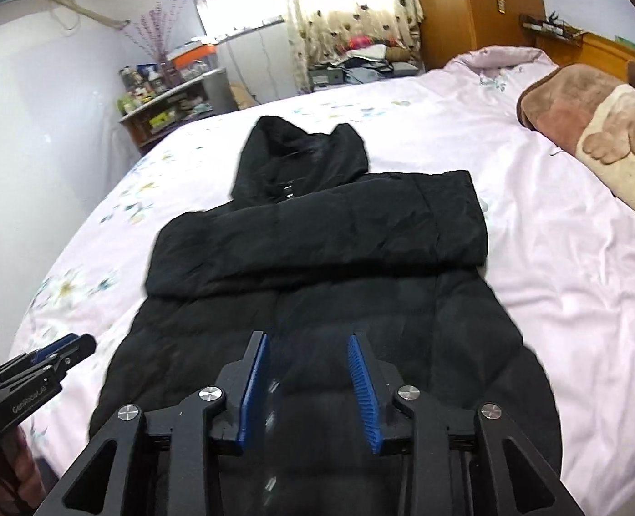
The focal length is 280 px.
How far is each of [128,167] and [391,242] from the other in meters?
1.860

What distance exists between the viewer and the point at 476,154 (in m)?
0.477

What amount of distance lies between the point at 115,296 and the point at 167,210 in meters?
0.241

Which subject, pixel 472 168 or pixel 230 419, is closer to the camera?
pixel 230 419

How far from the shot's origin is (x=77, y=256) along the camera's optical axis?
1.628 feet

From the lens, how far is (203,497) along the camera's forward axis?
0.121ft

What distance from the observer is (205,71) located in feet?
4.806

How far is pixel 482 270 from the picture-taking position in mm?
296

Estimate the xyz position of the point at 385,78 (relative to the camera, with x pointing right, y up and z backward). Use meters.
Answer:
(0.401, 1.041, -1.345)

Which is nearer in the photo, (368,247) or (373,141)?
(368,247)

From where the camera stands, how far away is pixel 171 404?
9.05 inches

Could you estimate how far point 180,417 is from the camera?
59 millimetres

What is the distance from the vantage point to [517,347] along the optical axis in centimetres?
19.3

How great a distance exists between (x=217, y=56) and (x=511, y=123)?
1888mm

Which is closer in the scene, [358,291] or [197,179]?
[358,291]

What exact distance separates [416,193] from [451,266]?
0.105 metres

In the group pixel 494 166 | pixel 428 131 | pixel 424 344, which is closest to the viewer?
pixel 424 344

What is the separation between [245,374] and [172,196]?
642 millimetres

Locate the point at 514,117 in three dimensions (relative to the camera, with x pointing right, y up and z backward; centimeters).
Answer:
(58.9, 42.4, -60.1)

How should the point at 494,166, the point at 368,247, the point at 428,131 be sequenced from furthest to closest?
the point at 428,131
the point at 494,166
the point at 368,247

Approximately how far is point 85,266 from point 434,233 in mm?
672

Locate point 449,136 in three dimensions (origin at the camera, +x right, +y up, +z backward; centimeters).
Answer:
(30.0, 27.7, -54.2)

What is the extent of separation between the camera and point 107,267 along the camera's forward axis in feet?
1.499
